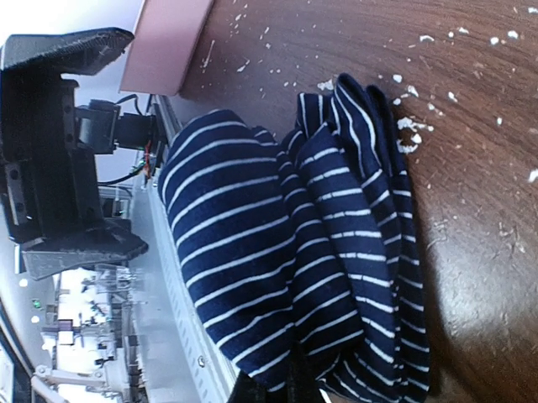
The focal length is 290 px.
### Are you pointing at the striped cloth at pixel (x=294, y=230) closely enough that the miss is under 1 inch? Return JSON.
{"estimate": false}

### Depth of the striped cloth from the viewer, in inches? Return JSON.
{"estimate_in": 3.3}

